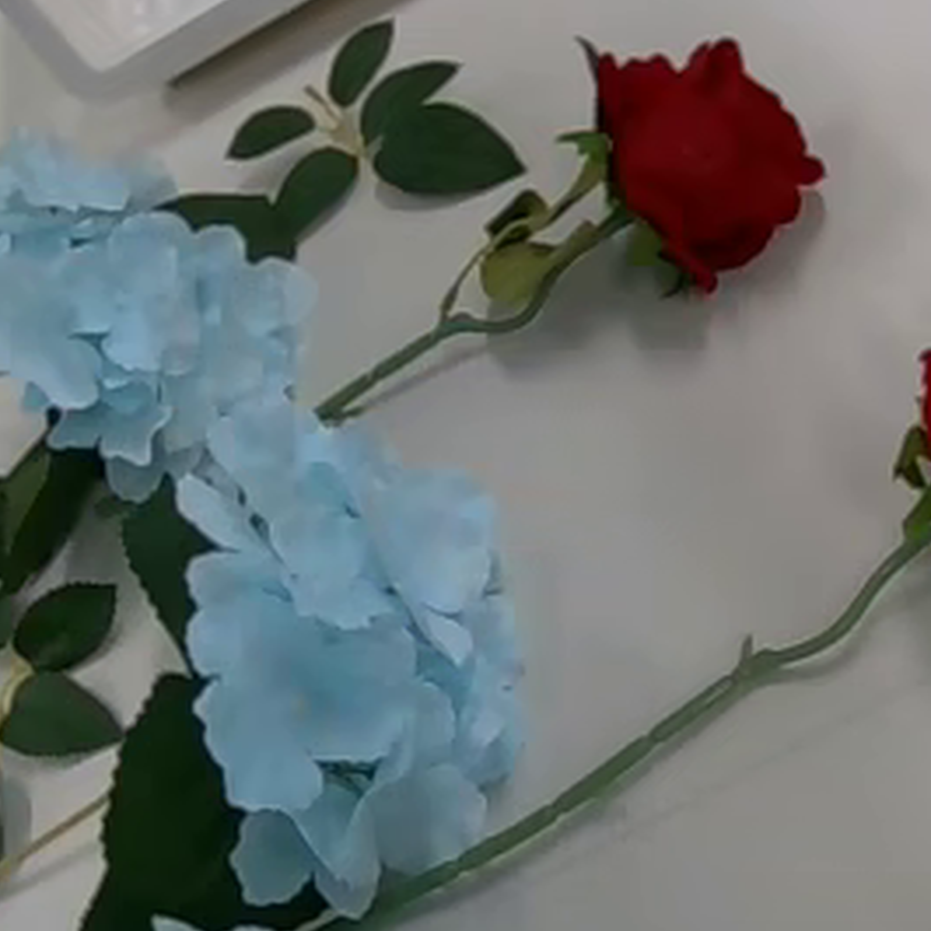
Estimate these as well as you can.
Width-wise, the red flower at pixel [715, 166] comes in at 8.0 cm.
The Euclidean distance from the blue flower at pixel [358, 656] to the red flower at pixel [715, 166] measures 20.6 cm.
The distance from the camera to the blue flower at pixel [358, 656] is 37.7 cm.
